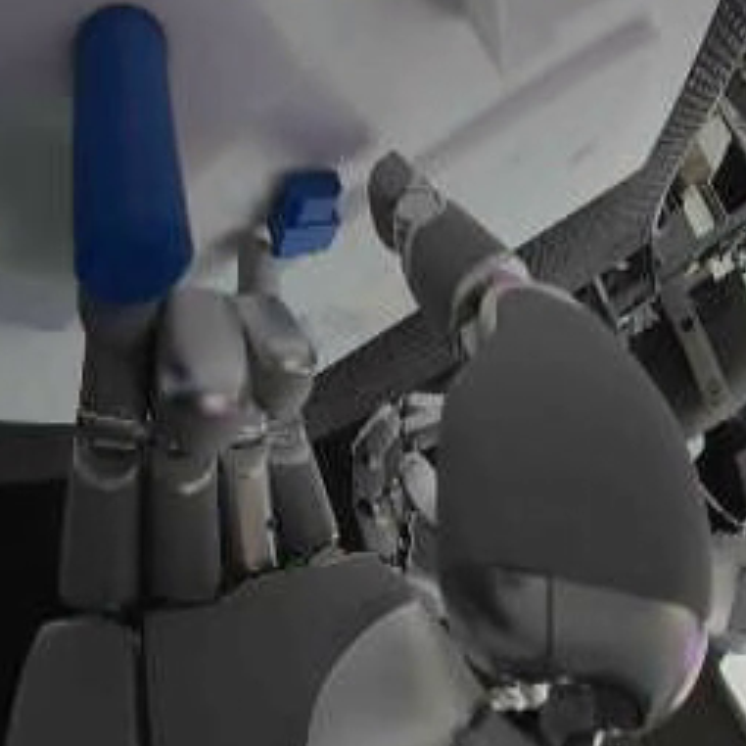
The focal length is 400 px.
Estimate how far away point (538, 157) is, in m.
0.16
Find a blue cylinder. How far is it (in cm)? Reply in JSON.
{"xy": [127, 183], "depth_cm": 4.2}
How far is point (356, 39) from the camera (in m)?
0.09
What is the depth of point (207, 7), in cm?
6.1
